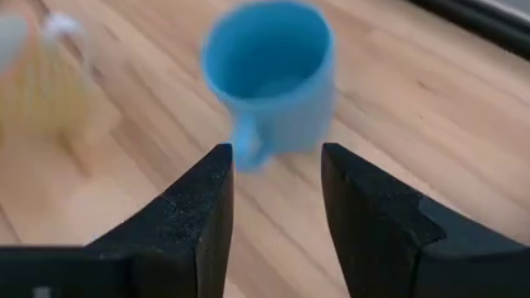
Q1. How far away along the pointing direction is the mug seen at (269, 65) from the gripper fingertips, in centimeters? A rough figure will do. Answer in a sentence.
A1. The forward distance from the fingertips along the approach axis to the mug seen at (269, 65) is 23cm.

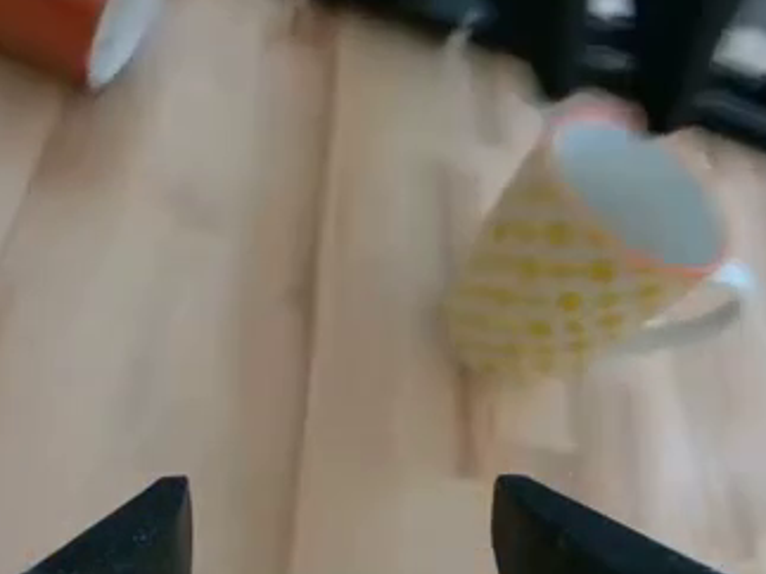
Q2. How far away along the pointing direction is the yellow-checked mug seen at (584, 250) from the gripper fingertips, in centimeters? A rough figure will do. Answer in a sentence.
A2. The forward distance from the fingertips along the approach axis to the yellow-checked mug seen at (584, 250) is 19cm.

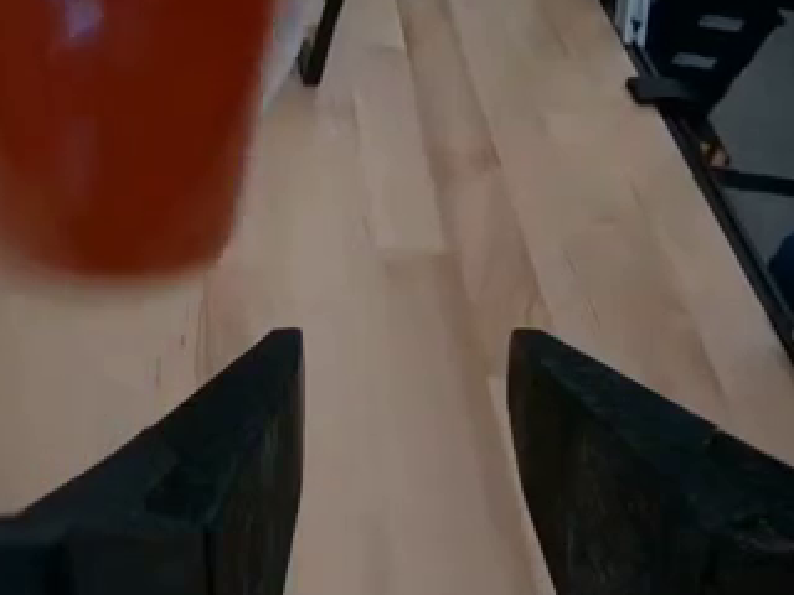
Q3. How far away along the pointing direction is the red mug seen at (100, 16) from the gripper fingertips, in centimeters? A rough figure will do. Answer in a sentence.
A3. The forward distance from the fingertips along the approach axis to the red mug seen at (100, 16) is 8cm.

